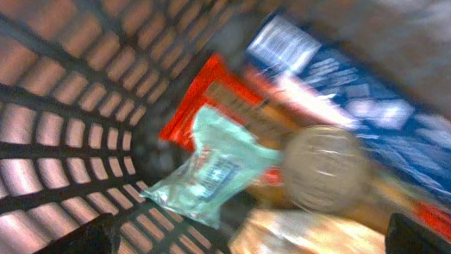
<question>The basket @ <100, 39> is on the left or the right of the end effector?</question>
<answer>Left.</answer>
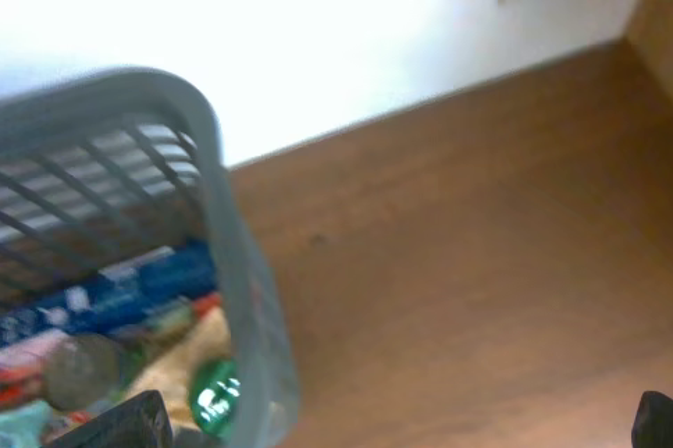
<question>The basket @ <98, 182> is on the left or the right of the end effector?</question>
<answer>Left.</answer>
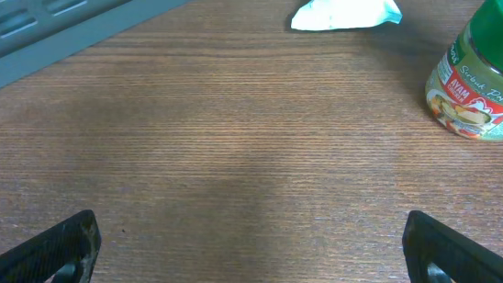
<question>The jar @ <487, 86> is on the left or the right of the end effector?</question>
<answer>Right.</answer>
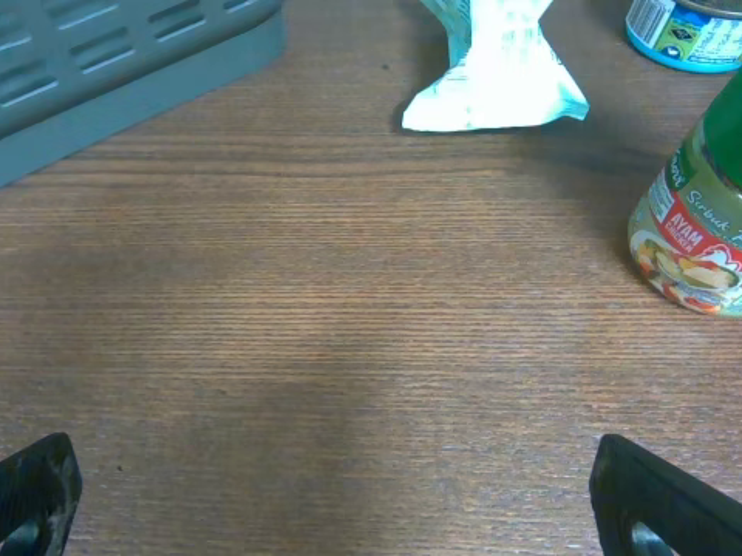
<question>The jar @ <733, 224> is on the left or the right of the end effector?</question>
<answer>Right.</answer>
